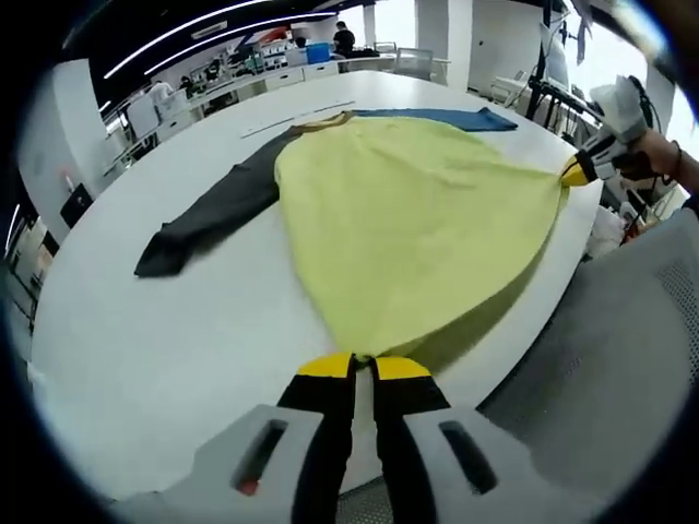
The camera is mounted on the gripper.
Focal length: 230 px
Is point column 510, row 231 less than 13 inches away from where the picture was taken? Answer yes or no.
Yes.
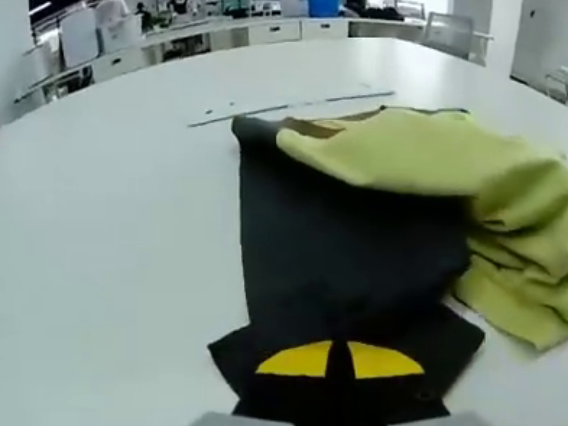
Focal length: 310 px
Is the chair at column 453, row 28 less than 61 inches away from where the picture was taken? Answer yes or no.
No.
